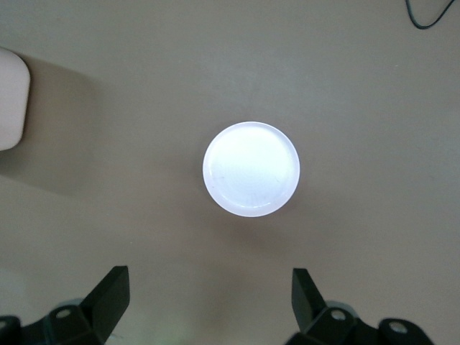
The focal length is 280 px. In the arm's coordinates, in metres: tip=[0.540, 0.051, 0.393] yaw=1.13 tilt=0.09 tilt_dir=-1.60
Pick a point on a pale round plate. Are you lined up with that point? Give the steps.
Pale round plate: pixel (251, 165)
Going straight down, the gripper lands at: (240, 173)
Error right in the picture ≈ 0.023 m
Error up in the picture ≈ 0.016 m
Picture right, in the arm's axes = (cos(yaw), sin(yaw)) = (cos(1.13), sin(1.13)) = (0.427, 0.904)
Picture up, in the arm's axes = (-sin(yaw), cos(yaw)) = (-0.904, 0.427)
Move = error right × picture right + error up × picture up = 0.023 × (0.427, 0.904) + 0.016 × (-0.904, 0.427) = (-0.005, 0.028) m
Target = tip + move = (0.540, 0.051) + (-0.005, 0.028) = (0.535, 0.079) m
Length of the move = √((-0.005)² + 0.028²) = 0.028 m
Lined up (within 0.02 m)? 0.028 ≥ 0.02, so no
